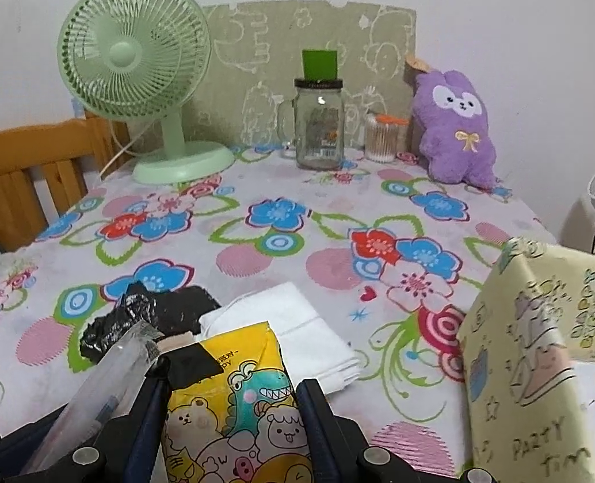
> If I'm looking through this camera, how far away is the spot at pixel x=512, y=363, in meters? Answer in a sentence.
The spot at pixel x=512, y=363 lies at roughly 0.147 m from the camera.
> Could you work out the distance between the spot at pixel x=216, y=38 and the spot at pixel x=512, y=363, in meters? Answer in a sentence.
From the spot at pixel x=216, y=38 to the spot at pixel x=512, y=363 it is 0.646 m.
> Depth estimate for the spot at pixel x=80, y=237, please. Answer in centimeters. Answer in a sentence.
From where the picture was taken, the spot at pixel x=80, y=237 is about 38.3 cm away.
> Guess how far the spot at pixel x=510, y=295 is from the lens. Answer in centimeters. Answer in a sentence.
The depth of the spot at pixel x=510, y=295 is 16.6 cm.
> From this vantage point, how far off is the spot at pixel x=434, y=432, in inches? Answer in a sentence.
In camera coordinates, the spot at pixel x=434, y=432 has a depth of 7.2 in.
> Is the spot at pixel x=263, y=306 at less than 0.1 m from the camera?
no
